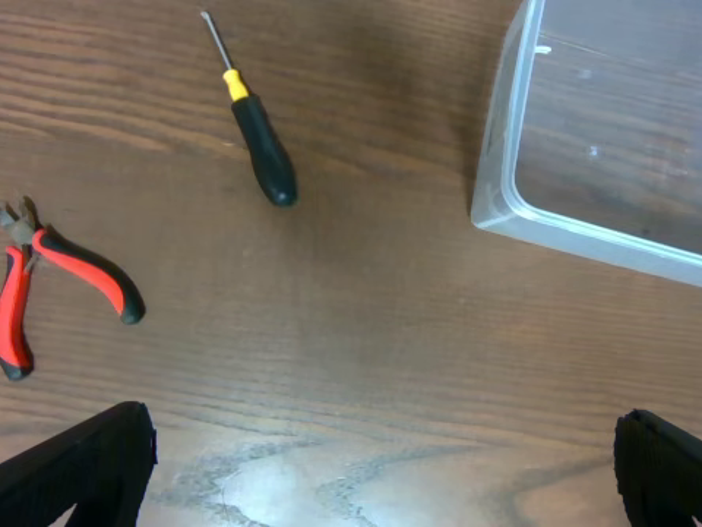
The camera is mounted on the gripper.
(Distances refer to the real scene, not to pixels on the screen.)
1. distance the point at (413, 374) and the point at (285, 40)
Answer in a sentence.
The direct distance between the point at (413, 374) and the point at (285, 40) works out to 25.1 cm.
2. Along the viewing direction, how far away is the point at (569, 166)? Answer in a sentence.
From the viewpoint of this photo, the point at (569, 166) is 34.5 cm away.
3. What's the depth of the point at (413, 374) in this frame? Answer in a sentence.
The point at (413, 374) appears at a camera distance of 32.2 cm.
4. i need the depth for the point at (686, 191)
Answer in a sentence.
Along the camera's viewing axis, the point at (686, 191) is 34.9 cm out.
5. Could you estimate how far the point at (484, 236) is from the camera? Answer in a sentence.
Relative to the camera, the point at (484, 236) sits at a depth of 33.6 cm.
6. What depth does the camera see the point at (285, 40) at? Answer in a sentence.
In this image, the depth of the point at (285, 40) is roughly 34.3 cm.
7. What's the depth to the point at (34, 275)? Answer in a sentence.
The depth at the point at (34, 275) is 31.4 cm.
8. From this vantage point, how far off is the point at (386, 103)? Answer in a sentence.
The camera's distance to the point at (386, 103) comes out to 34.2 cm.
